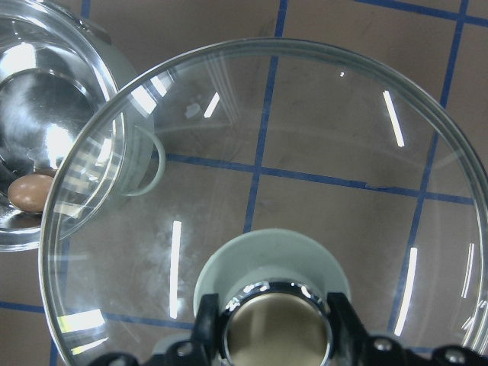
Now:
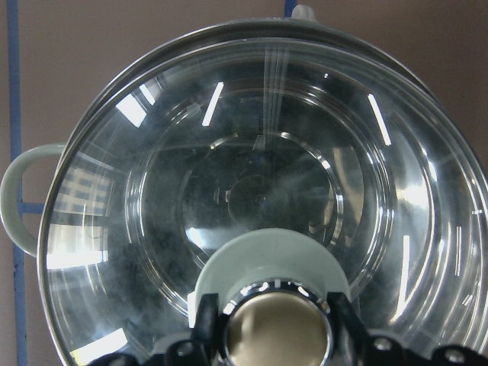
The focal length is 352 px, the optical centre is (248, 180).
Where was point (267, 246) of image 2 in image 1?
moved
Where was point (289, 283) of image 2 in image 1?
moved
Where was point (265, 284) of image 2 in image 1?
moved
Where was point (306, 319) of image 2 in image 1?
moved
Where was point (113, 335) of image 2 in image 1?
out of view
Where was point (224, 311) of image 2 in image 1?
moved
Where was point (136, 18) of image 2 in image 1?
out of view
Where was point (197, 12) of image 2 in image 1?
out of view
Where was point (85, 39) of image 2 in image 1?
out of view
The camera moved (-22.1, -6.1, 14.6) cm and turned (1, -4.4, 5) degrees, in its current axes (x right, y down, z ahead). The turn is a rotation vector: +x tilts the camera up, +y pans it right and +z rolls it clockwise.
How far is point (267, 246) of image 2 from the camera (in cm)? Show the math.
Match in image 1: it moved, so can't triangulate
Depth by eye: about 15.2 cm
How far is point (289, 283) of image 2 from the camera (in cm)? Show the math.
Match in image 1: it moved, so can't triangulate
Depth by eye: about 13.4 cm
